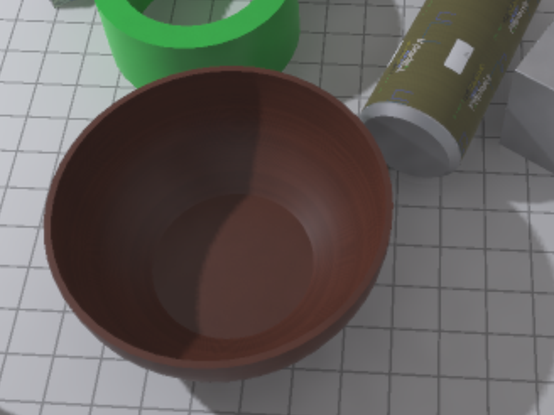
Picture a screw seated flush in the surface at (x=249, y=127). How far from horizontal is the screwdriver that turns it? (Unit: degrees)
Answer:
33°.
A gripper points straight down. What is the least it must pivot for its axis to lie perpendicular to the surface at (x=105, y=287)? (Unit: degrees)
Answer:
50°.
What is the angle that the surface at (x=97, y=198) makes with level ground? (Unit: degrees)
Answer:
62°.
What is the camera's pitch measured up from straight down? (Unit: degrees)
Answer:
30°.
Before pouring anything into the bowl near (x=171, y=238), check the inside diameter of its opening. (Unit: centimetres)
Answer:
14.0 cm.
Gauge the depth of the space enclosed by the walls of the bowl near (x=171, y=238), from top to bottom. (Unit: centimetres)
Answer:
5.6 cm.
